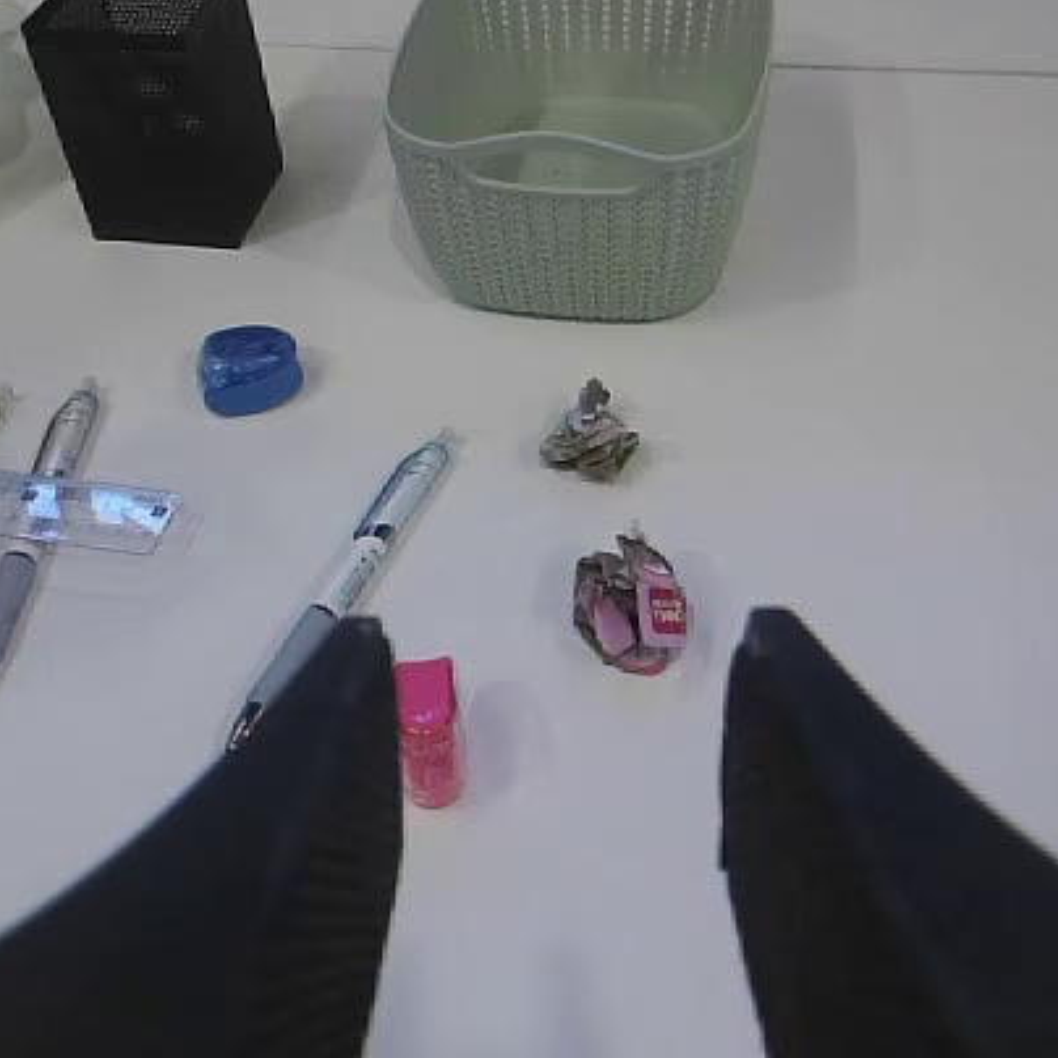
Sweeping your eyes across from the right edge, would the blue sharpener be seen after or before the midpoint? after
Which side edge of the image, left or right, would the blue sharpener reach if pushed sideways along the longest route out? right
